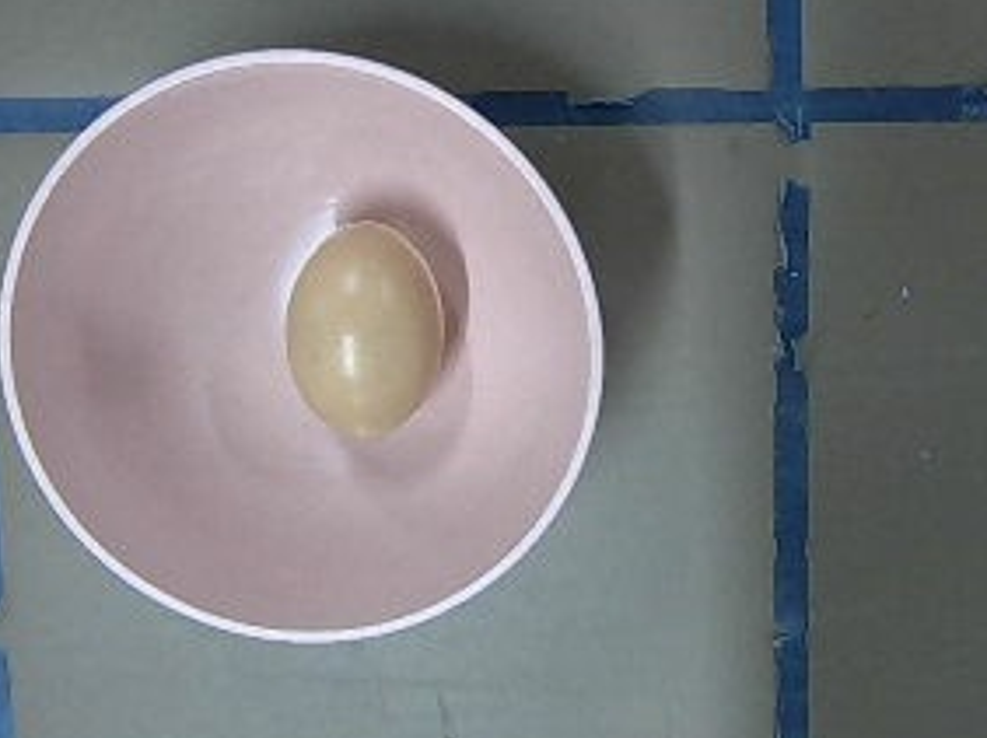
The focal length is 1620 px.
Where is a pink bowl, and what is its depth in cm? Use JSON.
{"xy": [166, 435], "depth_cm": 44.8}
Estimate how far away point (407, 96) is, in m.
0.401
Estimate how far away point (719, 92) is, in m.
0.460
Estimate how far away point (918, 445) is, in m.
0.476
